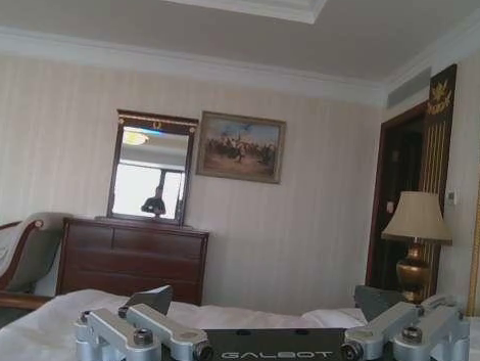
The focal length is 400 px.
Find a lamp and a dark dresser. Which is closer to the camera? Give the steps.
Lamp: pixel (414, 241), depth ≈ 257.9 cm
Dark dresser: pixel (133, 259), depth ≈ 318.9 cm
Depths: 257.9 < 318.9
Answer: lamp
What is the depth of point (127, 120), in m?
3.62
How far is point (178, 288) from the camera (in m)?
3.19
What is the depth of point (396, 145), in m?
3.71
